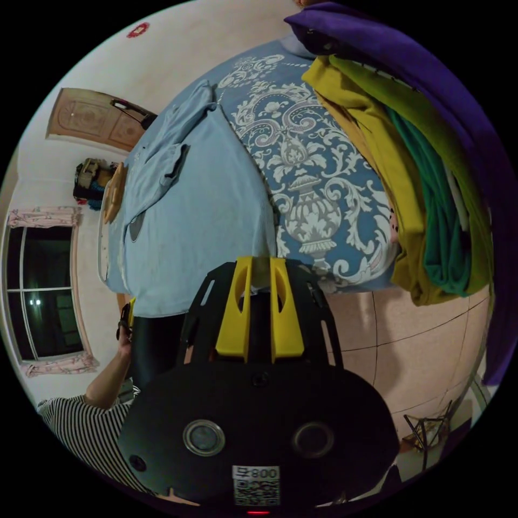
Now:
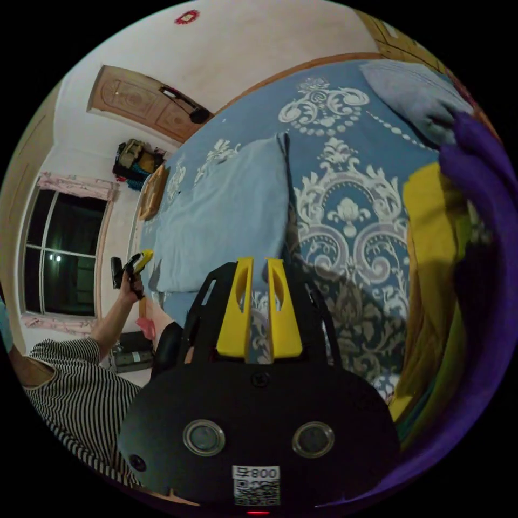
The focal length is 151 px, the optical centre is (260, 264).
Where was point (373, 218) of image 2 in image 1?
[291, 103]
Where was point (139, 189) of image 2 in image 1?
[101, 205]
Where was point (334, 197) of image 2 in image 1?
[260, 106]
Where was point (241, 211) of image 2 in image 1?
[192, 146]
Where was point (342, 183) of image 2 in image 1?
[265, 98]
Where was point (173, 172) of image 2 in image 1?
[132, 165]
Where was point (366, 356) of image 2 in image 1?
[332, 182]
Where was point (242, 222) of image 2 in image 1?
[193, 152]
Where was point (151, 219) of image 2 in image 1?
[115, 216]
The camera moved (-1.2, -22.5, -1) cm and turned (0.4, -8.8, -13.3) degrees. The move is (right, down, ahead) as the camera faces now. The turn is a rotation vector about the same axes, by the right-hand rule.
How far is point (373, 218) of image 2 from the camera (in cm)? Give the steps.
Same point in image 1: (291, 103)
Lens distortion: too large to triangulate
Estimated depth ≈ 19.1 cm
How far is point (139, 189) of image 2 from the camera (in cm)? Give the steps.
Same point in image 1: (101, 205)
Lens distortion: too large to triangulate
Estimated depth ≈ 244.9 cm
